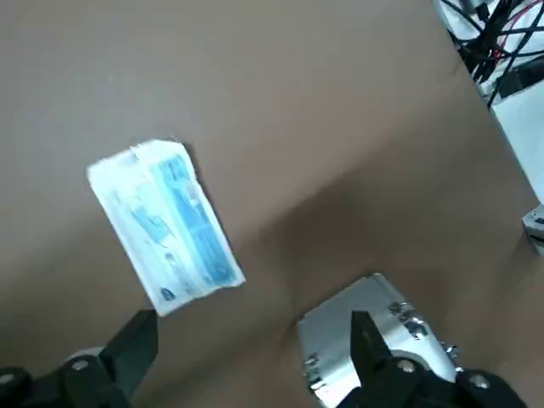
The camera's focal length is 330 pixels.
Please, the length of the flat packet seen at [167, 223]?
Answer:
Around 244 mm.
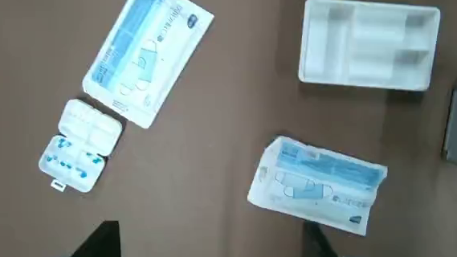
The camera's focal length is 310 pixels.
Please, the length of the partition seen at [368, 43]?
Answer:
Around 238 mm.
